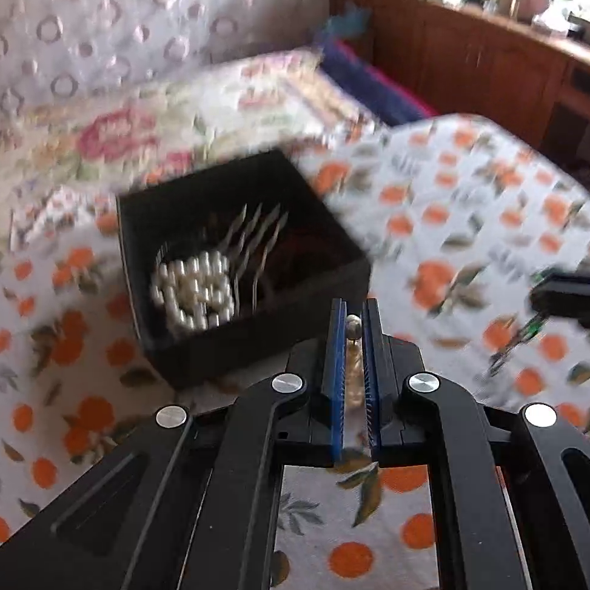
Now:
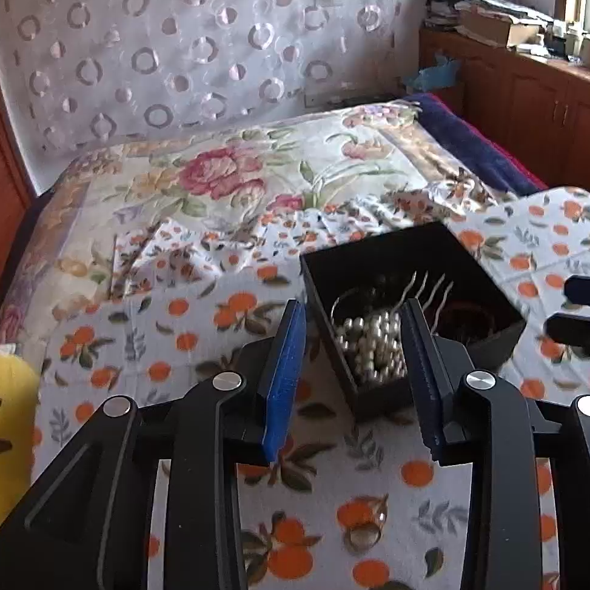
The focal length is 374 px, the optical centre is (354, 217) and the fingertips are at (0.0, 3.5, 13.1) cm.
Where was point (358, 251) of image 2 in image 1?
[183, 189]
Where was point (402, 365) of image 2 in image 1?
[205, 316]
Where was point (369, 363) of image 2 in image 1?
[179, 315]
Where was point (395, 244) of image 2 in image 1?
[222, 175]
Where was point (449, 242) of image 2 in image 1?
[286, 170]
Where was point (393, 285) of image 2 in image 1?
[225, 224]
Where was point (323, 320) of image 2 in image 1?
[126, 267]
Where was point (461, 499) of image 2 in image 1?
[305, 493]
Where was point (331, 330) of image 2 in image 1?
[142, 278]
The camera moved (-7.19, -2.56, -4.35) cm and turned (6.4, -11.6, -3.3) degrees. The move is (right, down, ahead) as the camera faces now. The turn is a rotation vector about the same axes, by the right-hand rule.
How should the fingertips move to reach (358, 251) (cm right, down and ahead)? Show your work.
In image 1: (183, 189)
Lens distortion: too large to triangulate
Depth: about 30.3 cm
Right of the camera = (x - centre x) * depth / focal length = (358 - 354) * 30.3 / 374 = 0.3 cm
Down from the camera = (y - centre y) * depth / focal length = (251 - 217) * 30.3 / 374 = 2.8 cm
From the fingertips = (right, down, depth) - fingertips = (0.3, 2.8, 30.3) - (0.0, 3.5, 13.1) = (0.3, -0.7, 17.2) cm
If I closed now, would that point be between the fingertips? no
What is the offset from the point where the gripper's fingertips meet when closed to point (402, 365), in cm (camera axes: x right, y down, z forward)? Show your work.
In image 1: (205, 316)
Lens distortion: too large to triangulate
Depth: about 23.5 cm
Right of the camera: about 3.2 cm
Down from the camera: about 9.9 cm
From the fingertips = (right, down, depth) - fingertips = (3.2, 9.9, 23.5) - (0.0, 3.5, 13.1) = (3.2, 6.4, 10.4) cm
If I closed now, would that point be between the fingertips? no
